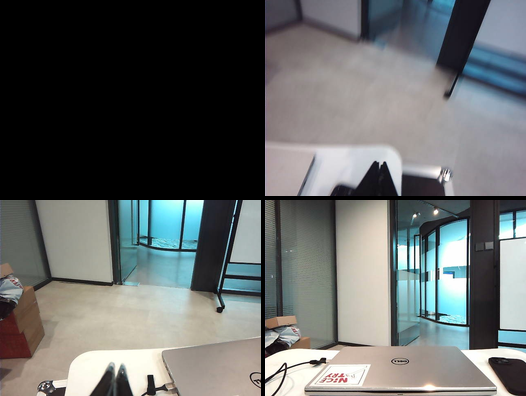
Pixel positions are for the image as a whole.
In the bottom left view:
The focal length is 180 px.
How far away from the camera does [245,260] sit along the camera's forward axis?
184.2 cm

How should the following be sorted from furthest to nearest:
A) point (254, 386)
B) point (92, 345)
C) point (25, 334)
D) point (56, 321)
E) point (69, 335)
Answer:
point (56, 321), point (69, 335), point (92, 345), point (25, 334), point (254, 386)

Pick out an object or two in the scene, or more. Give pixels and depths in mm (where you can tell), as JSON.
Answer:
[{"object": "table", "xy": [94, 363], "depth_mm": 416}, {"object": "charging cable", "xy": [151, 386]}, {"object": "laptop", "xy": [216, 367], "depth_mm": 379}]

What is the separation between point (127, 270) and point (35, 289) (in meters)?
1.286

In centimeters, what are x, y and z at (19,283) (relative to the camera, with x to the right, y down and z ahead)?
(-77.4, -9.8, 125.3)

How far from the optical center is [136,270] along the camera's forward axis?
10.406 feet

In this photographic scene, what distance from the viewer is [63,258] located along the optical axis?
2566 mm

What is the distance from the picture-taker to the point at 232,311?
1911mm

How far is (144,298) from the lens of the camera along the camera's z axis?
2.208 m

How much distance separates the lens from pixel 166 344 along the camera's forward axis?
57.95 inches

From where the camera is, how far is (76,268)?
2.584 meters

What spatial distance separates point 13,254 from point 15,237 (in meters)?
0.201

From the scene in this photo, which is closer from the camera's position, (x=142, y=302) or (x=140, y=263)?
(x=142, y=302)

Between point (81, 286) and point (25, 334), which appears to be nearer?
point (25, 334)

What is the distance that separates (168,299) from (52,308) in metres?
1.309

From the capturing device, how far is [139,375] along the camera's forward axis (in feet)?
1.272

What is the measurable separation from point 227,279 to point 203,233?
658 mm

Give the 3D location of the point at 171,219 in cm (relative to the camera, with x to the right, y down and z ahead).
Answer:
(55.9, -119.3, 280.5)
